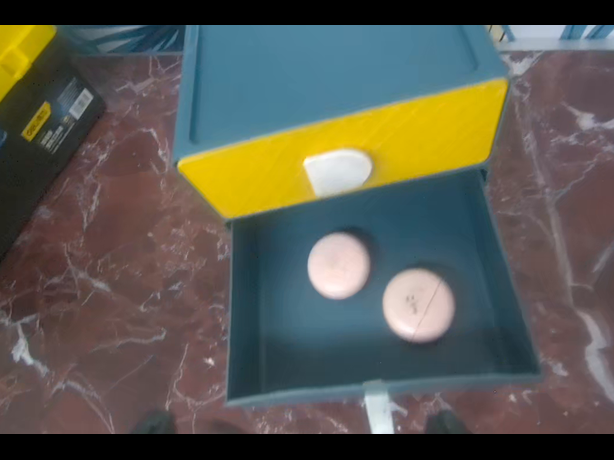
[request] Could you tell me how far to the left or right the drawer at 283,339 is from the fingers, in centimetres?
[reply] left by 1.2 cm
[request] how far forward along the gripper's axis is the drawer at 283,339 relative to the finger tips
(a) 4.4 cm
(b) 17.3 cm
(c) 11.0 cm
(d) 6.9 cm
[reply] b
